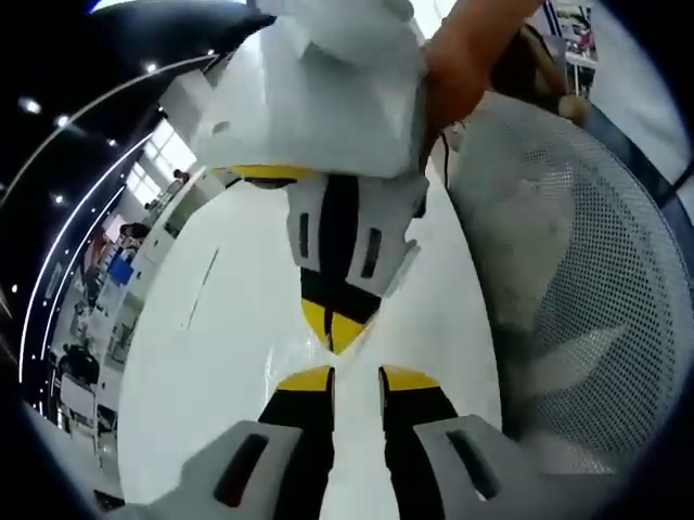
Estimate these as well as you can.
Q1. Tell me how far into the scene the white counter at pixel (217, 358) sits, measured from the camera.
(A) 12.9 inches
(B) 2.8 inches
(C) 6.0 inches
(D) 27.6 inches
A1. A

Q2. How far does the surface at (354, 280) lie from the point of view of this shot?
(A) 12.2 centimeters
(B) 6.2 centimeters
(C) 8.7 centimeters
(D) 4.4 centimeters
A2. A

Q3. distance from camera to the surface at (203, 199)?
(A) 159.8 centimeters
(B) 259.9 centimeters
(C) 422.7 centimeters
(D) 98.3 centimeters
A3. B

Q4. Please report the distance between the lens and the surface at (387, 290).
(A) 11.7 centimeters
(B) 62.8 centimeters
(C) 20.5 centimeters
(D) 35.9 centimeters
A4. A

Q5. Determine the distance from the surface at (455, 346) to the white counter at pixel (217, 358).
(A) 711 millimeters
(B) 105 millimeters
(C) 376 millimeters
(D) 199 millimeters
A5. C

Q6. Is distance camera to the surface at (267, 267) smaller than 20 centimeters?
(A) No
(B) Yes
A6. A

